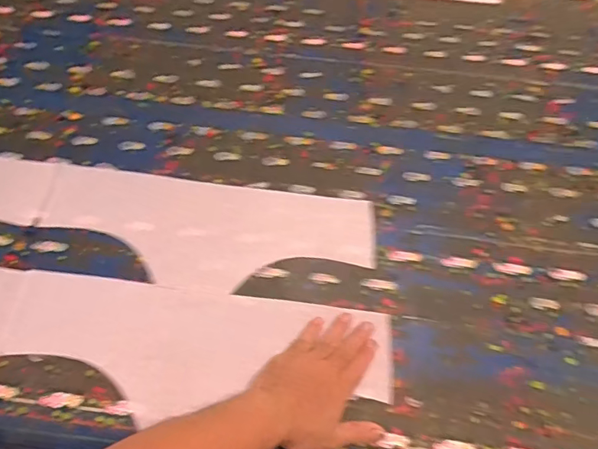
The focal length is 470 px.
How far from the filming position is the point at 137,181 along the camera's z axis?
702mm

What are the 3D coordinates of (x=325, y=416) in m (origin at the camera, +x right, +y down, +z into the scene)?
(0.027, 0.208, 0.504)

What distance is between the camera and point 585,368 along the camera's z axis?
0.640 metres

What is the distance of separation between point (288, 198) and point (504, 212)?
33.4 cm

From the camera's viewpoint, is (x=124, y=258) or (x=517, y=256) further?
(x=517, y=256)

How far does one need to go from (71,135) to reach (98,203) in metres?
0.165

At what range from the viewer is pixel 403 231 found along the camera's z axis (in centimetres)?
72.2

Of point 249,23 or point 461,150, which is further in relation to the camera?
point 249,23

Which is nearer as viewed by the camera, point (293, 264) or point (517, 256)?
point (293, 264)

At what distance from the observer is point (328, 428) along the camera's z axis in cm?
49.9

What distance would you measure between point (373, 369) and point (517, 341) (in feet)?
0.657

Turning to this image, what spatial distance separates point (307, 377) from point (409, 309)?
189mm

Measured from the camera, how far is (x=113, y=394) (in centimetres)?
52.1

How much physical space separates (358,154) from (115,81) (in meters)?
0.454

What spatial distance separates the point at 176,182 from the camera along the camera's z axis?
69.3cm

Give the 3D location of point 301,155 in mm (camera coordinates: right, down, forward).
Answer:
(-1, -108, 787)

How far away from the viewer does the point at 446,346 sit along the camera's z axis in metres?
0.625

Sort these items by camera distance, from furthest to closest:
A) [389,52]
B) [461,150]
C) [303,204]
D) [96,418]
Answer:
[389,52], [461,150], [303,204], [96,418]

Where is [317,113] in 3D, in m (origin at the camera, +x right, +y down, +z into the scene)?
(0.026, -0.188, 0.848)

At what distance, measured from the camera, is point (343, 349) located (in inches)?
22.83

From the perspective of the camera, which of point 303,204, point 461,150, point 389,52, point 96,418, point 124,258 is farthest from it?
point 389,52

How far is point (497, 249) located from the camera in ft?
2.396

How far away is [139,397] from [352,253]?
345 mm
